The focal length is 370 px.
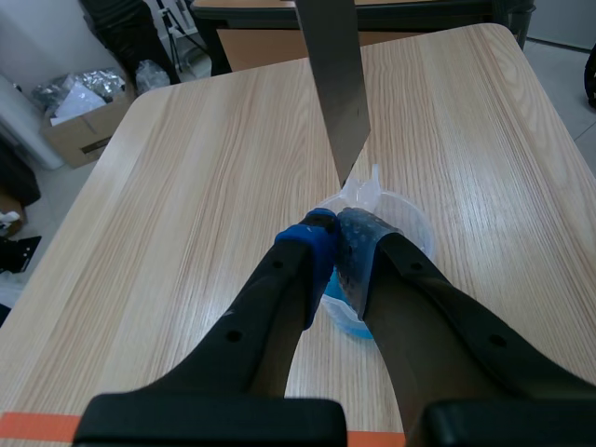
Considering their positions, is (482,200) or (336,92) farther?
(482,200)

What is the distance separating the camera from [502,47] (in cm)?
48.3

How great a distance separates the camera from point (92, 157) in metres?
2.059

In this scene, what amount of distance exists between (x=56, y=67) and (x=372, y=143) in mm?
2314

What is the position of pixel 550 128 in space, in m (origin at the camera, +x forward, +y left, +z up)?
(0.376, -0.259, 0.105)

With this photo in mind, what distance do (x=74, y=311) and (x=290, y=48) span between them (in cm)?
71.0

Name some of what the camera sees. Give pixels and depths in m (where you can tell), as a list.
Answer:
- plate (337, 84): 0.150 m
- beaker (402, 203)

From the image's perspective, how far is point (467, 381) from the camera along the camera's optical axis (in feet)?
0.213

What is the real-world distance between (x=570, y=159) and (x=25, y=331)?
1.880 feet

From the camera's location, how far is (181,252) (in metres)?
0.395

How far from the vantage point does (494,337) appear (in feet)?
0.220

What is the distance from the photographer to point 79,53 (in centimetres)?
207.6

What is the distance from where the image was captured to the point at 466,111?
0.424 metres

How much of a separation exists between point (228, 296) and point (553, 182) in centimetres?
32.0

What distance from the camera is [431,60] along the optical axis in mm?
504

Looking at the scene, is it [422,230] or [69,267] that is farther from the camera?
[69,267]

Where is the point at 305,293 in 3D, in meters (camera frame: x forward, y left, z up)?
(0.102, -0.001, -0.018)

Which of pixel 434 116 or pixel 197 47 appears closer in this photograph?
pixel 434 116
